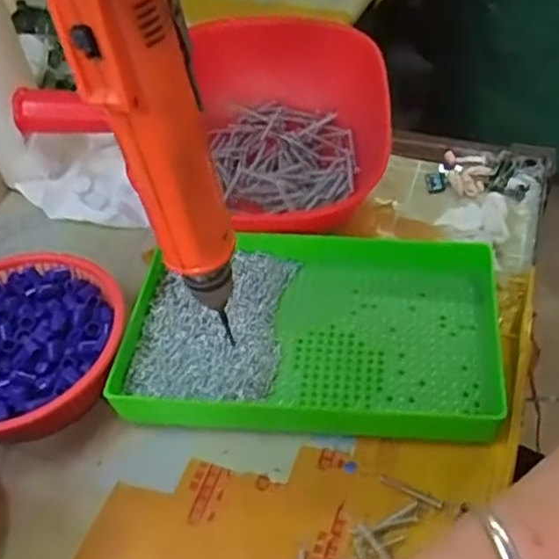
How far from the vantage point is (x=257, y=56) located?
1.977 feet

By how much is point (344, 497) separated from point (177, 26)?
277 millimetres

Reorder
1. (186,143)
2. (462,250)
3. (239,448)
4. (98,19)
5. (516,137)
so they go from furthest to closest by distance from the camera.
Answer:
(516,137) > (462,250) > (239,448) > (186,143) > (98,19)

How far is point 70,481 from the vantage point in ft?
1.39

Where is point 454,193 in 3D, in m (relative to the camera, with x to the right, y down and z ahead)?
(0.151, -0.074, 0.567)

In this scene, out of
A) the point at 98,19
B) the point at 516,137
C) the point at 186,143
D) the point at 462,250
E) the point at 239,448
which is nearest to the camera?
the point at 98,19

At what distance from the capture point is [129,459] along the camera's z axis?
0.43 meters

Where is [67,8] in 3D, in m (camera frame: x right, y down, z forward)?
(-0.065, -0.083, 0.217)

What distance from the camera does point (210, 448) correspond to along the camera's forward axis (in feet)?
1.41

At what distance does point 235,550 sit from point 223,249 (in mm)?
182

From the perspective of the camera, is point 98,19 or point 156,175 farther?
point 156,175

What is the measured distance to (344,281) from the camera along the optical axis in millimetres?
500

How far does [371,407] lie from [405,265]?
0.392 ft

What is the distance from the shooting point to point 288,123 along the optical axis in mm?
604

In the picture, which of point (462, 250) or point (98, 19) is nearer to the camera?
point (98, 19)

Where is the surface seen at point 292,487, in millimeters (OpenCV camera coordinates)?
(8, 126, 406)

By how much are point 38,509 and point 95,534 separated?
0.04 metres

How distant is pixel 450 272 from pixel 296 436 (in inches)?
6.61

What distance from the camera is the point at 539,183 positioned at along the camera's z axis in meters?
0.56

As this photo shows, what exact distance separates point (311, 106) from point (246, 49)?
75 mm

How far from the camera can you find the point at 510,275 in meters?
0.50

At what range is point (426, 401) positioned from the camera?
1.388 feet

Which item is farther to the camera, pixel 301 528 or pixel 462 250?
pixel 462 250
